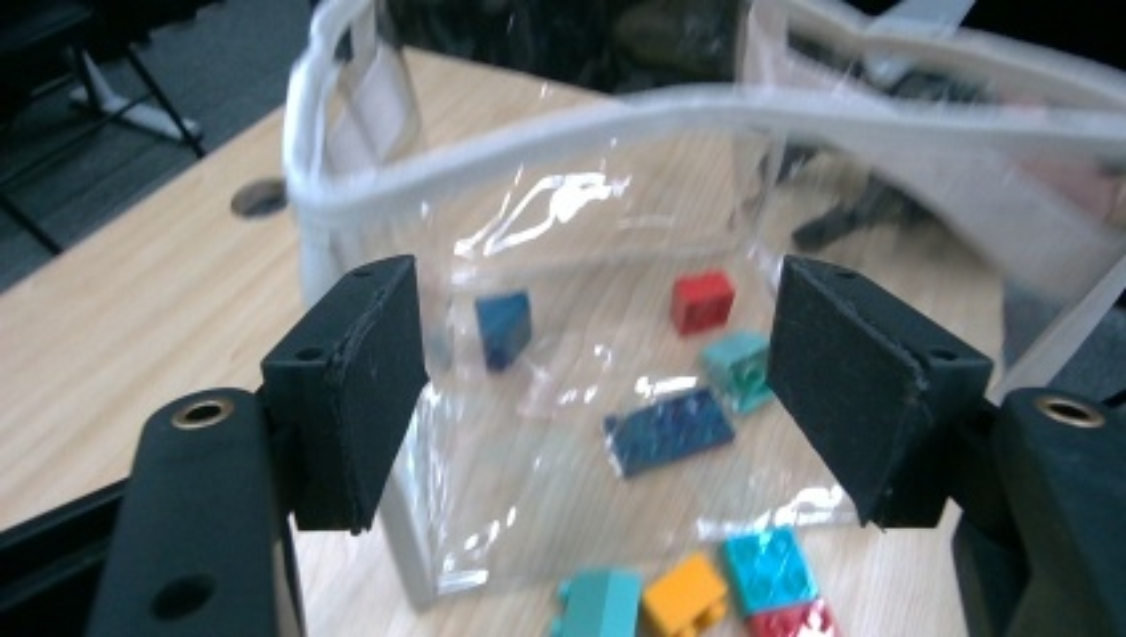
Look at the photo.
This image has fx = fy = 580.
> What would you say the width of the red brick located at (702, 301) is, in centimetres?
3.9
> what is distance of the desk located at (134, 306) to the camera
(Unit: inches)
15.0
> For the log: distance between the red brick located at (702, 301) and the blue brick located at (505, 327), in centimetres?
11.5
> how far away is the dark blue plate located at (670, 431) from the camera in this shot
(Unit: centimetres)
31.2
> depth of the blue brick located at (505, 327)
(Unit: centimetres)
32.3
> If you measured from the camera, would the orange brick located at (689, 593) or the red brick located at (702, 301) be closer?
orange brick
